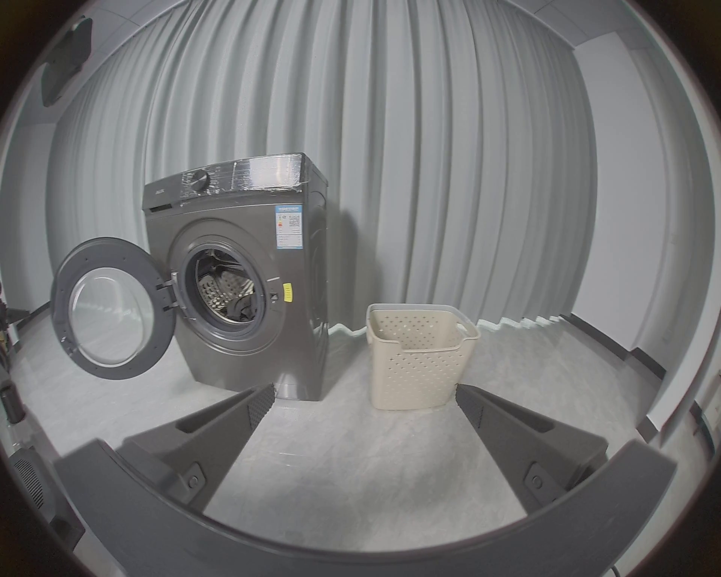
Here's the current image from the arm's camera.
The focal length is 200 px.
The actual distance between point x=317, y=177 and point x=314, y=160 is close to 40.8 cm.
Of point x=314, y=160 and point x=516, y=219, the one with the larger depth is point x=516, y=219.
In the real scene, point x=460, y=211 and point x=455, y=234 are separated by 14.0 cm, point to point.
